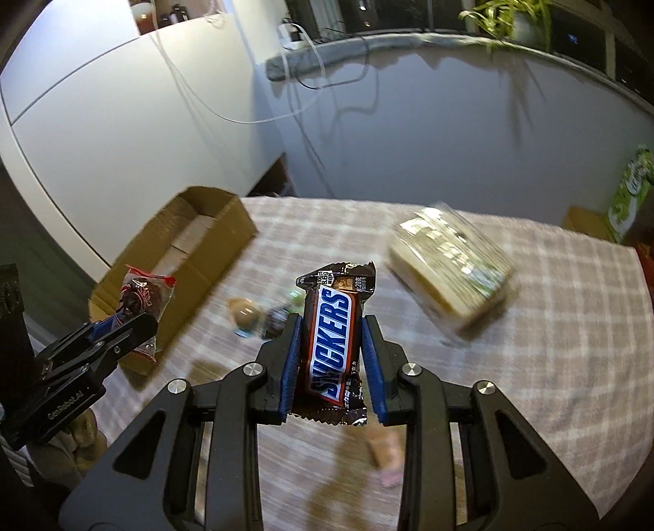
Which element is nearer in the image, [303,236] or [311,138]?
[303,236]

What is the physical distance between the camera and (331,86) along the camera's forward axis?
1.851 ft

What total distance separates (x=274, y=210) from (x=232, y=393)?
31.5 centimetres

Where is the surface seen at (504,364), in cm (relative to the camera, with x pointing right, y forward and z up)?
(14.7, 15.9, -8.9)

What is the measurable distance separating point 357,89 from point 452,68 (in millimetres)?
254

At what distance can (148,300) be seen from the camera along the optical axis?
14.8 cm

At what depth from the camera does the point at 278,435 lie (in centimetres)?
16.8

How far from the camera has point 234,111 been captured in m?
0.56

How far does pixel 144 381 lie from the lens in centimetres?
21.9

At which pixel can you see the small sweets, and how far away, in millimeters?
(245, 317), 239 millimeters

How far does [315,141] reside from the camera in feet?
2.39

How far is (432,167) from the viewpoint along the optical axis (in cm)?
64.8

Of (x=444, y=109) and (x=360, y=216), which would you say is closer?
(x=360, y=216)

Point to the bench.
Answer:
[572,327]

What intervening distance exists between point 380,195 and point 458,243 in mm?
628

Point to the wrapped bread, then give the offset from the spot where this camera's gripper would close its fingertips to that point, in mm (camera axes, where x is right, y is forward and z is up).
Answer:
[452,278], offset (101, 60, 20)

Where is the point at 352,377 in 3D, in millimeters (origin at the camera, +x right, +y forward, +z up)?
(11, 103, -53)

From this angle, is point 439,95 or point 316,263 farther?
point 439,95

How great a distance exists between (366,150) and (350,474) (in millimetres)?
738

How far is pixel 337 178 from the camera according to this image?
0.82m
